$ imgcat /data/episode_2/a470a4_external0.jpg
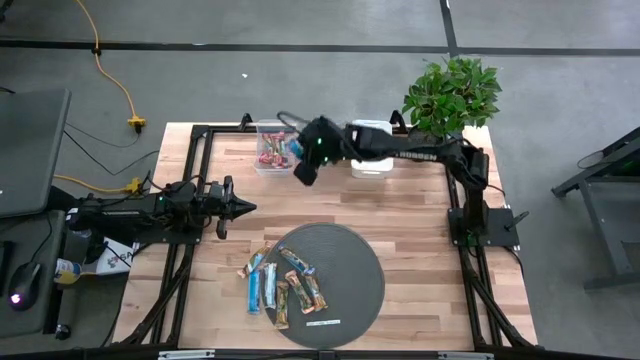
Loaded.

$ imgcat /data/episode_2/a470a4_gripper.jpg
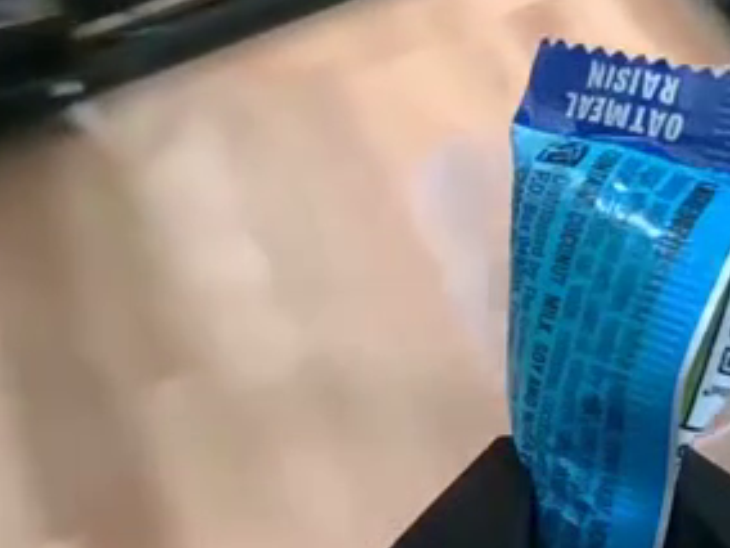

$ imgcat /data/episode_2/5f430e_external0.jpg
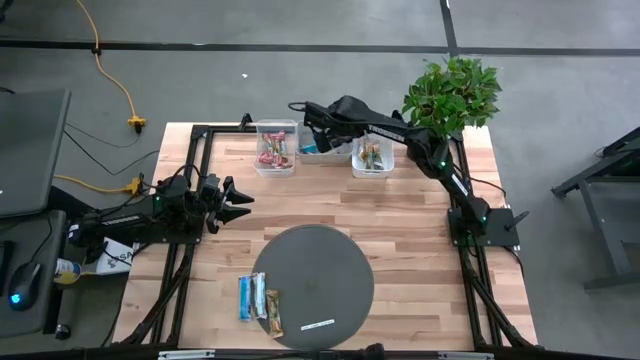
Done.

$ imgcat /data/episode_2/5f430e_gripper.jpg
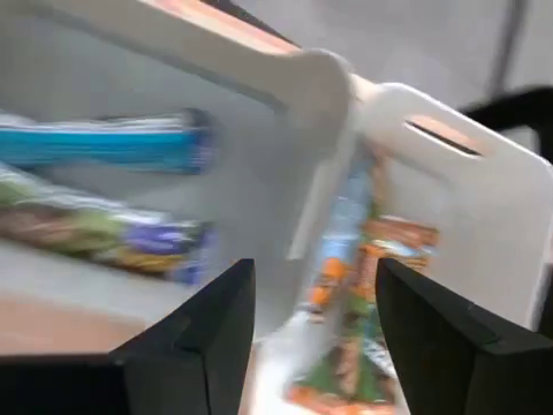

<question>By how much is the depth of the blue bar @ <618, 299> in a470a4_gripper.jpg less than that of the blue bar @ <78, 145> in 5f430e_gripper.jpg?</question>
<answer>4.5 in</answer>
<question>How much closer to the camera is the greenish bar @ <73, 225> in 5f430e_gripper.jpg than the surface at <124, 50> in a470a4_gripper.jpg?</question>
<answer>10.6 in</answer>
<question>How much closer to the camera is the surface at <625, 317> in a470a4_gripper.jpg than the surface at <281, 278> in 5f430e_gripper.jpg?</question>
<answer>4.0 in</answer>
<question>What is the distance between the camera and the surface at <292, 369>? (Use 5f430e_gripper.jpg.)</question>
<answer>roughly 9.4 in</answer>
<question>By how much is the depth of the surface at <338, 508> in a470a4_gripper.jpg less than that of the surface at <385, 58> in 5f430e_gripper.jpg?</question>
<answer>33.8 in</answer>
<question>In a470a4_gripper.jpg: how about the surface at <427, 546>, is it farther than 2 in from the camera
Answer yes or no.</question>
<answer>yes</answer>
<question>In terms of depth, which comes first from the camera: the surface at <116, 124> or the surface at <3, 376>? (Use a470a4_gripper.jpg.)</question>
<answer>the surface at <3, 376></answer>
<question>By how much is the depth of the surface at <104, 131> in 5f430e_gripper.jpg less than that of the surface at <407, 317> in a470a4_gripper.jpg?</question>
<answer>6.5 in</answer>
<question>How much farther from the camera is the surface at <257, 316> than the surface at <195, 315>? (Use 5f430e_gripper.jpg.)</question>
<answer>roughly 4.0 in</answer>
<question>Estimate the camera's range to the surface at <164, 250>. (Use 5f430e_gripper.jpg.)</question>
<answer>roughly 7.8 in</answer>
